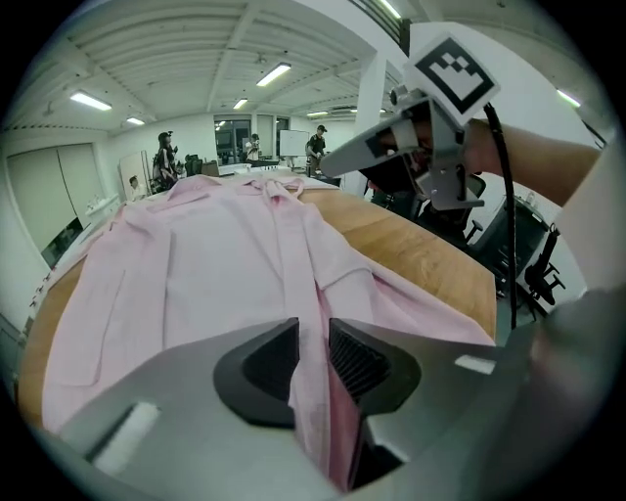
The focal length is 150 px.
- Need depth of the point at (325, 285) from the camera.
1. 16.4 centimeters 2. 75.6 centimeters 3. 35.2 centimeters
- 1
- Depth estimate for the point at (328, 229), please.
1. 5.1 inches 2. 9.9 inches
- 2
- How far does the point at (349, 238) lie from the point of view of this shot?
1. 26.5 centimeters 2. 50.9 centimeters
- 1
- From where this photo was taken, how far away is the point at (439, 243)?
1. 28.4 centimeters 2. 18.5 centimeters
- 1
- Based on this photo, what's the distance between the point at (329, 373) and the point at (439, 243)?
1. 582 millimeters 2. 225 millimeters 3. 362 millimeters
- 3
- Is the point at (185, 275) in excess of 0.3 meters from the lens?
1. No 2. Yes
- 1
